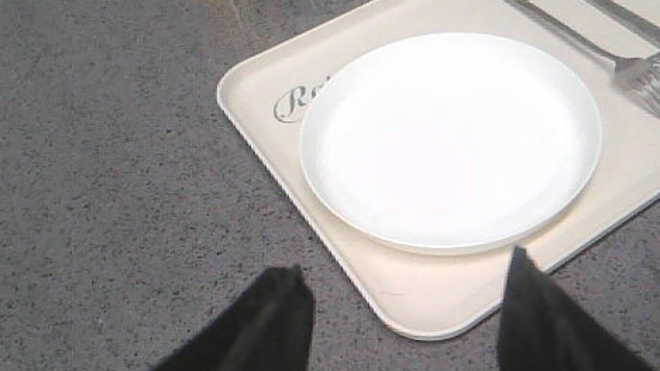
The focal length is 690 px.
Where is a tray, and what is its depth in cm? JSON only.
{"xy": [425, 295], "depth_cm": 36.4}
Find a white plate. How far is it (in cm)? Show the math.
Position in the image: (447, 143)
Edges: (301, 143), (601, 143)
Size in the image = 601 - 301 = 300 px
Physical size: about 18.1 cm
Depth = focal length * physical size / size in the image = 690 * 18.1 / 300 = 41.6 cm
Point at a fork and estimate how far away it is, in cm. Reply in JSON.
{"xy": [638, 75], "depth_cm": 46.1}
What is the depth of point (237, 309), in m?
0.10
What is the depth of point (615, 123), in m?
0.44
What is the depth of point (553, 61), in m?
0.45
